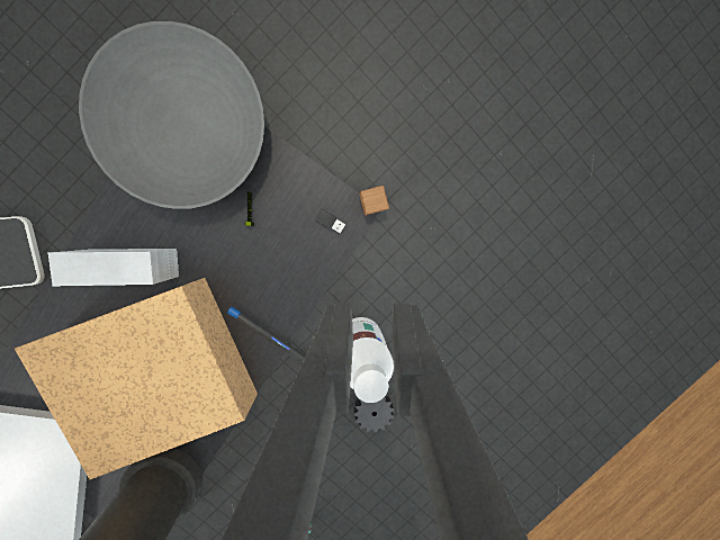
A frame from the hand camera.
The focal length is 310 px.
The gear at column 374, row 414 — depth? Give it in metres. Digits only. 0.393
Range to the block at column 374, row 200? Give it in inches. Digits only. 13.3
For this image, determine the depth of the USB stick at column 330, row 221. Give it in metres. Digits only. 0.355
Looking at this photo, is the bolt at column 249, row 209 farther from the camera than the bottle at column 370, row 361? Yes.
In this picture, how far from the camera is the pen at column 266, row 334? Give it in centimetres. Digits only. 36.7
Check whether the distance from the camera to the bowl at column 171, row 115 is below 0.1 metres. No.
